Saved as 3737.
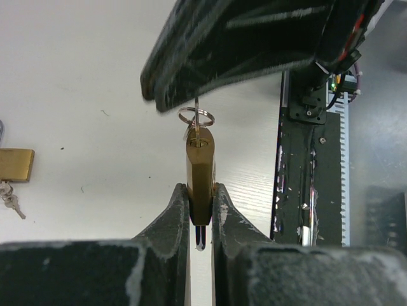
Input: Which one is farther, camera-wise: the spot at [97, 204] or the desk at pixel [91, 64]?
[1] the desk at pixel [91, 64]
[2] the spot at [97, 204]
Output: [1] the desk at pixel [91, 64]
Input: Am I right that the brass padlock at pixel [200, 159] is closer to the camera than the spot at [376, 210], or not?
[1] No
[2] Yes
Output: [2] Yes
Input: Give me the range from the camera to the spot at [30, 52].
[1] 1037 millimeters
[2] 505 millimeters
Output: [2] 505 millimeters
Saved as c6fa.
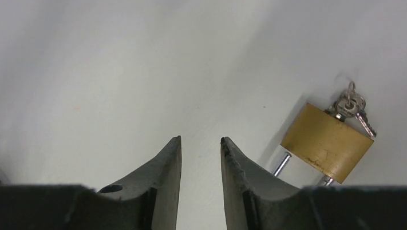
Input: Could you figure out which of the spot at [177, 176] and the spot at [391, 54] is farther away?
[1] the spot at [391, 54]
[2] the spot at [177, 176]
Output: [1] the spot at [391, 54]
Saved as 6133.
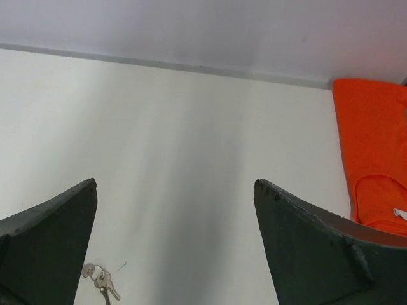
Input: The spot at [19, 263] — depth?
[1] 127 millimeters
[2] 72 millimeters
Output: [2] 72 millimeters
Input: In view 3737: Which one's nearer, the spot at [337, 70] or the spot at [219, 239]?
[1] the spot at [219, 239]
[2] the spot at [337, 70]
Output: [1] the spot at [219, 239]
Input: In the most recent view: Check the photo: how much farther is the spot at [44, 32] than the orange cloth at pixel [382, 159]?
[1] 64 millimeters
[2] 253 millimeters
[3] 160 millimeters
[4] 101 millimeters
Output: [4] 101 millimeters
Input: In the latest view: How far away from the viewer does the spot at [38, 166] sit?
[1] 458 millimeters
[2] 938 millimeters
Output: [1] 458 millimeters
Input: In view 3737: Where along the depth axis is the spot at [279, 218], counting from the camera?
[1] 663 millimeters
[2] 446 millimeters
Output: [2] 446 millimeters
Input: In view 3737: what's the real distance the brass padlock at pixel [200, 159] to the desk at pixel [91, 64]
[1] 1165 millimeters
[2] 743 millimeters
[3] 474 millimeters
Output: [3] 474 millimeters
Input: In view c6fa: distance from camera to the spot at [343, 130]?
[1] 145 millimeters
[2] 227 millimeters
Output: [2] 227 millimeters
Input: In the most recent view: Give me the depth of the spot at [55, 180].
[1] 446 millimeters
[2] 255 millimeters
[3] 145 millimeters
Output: [1] 446 millimeters
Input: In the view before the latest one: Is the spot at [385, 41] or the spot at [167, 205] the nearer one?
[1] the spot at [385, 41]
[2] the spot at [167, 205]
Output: [2] the spot at [167, 205]
